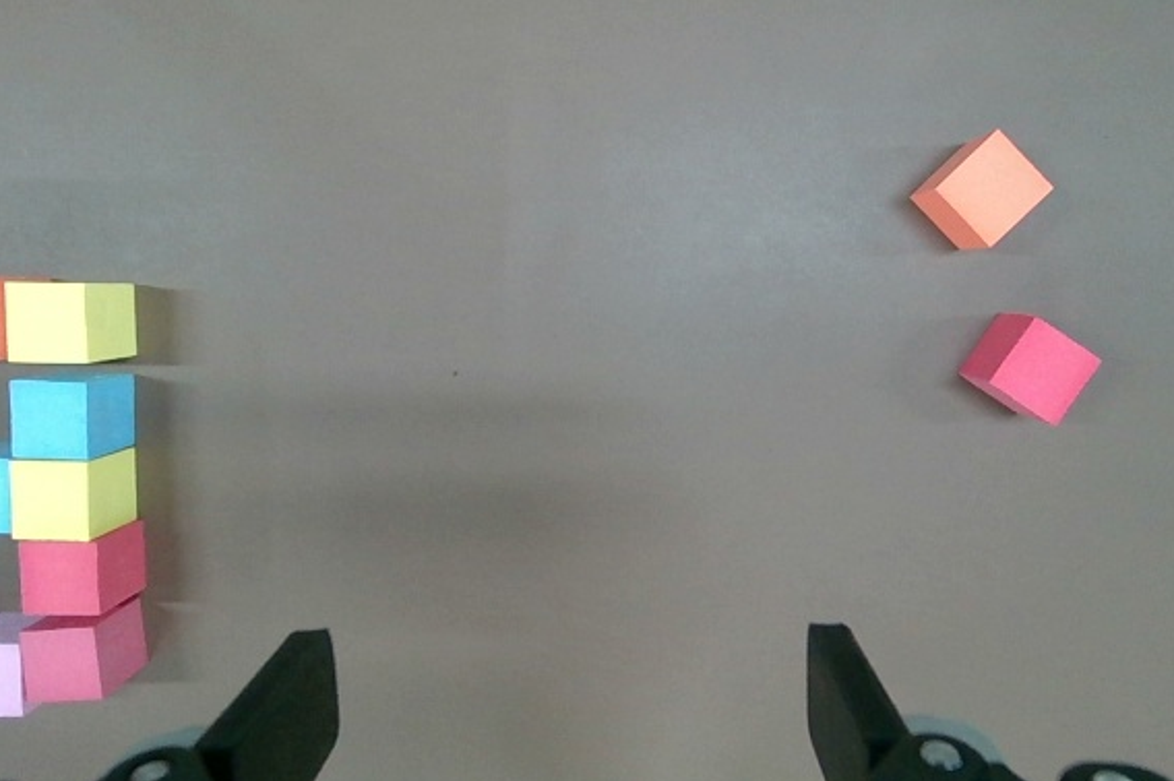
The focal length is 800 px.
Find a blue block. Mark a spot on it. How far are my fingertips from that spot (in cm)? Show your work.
Where the fingertips would meet: at (572, 641), depth ≈ 16.4 cm
Blue block: at (67, 418), depth ≈ 60.5 cm
Ahead = object depth - fingertip depth = 60.5 - 16.4 = 44.1 cm
Right of the fingertips ≈ -41.5 cm
Down from the fingertips ≈ -0.8 cm
Total distance = √(ahead² + right² + down²) = √(44.1² + (-41.5)² + (-0.8)²) = 60.6 cm
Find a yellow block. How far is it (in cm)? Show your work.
Position in the image: (67, 501)
Opposite edges: (72, 461), (77, 539)
Apparent span = √((77 - 72)² + (539 - 461)²) = 78 px
True span ≈ 6.1 cm
Distance = focal length · true span / apparent span = 800 · 6.1 / 78 = 62.6 cm
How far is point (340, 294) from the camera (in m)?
0.653
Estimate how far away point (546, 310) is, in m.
0.652
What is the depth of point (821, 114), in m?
0.635
